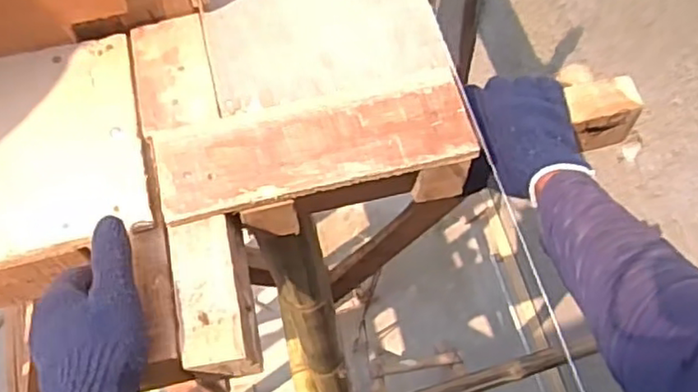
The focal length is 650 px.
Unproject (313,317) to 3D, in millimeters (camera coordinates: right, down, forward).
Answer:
(-52, 180, 957)

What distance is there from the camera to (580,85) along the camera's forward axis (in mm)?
652

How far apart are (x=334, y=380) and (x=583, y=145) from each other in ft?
2.918

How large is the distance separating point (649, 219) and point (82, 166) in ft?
7.053

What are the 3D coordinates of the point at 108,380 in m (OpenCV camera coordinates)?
(-0.151, 0.116, 0.409)

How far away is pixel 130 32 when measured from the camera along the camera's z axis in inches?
23.79

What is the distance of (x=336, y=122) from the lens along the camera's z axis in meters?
0.541

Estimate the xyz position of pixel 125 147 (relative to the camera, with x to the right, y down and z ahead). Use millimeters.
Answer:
(-185, -40, 544)

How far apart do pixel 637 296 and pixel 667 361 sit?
4.8 cm

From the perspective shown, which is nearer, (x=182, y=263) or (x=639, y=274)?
(x=639, y=274)

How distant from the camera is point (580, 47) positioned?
2.572 metres

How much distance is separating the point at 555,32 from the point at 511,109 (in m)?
2.291

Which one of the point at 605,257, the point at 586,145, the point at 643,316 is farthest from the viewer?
the point at 586,145

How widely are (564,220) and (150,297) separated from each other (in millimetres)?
325

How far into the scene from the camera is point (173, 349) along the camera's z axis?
1.543 ft

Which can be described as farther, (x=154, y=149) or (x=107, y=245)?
(x=154, y=149)

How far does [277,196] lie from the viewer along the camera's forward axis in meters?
0.516

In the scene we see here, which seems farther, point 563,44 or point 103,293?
point 563,44

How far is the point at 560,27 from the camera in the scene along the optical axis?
8.672 ft

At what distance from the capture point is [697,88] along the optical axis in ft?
6.028

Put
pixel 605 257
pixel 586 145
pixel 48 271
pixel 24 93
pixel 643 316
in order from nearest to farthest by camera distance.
pixel 643 316 → pixel 605 257 → pixel 48 271 → pixel 24 93 → pixel 586 145

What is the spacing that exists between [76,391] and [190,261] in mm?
131

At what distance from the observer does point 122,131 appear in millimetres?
553
